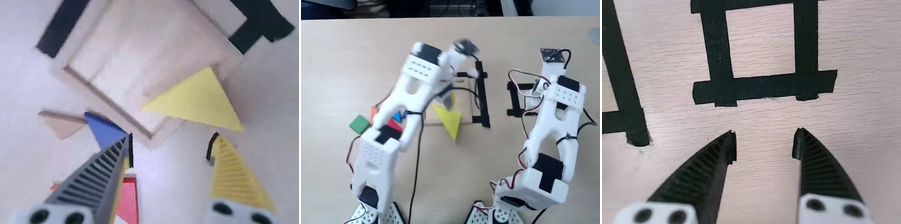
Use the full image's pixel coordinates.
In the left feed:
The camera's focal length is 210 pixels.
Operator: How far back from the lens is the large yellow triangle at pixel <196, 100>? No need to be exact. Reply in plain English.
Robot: Somewhere near 188mm.
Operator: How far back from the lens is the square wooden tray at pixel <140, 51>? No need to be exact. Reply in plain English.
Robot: Somewhere near 182mm.
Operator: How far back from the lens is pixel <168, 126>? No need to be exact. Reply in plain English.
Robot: Somewhere near 203mm.
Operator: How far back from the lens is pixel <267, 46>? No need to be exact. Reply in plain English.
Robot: Somewhere near 179mm.
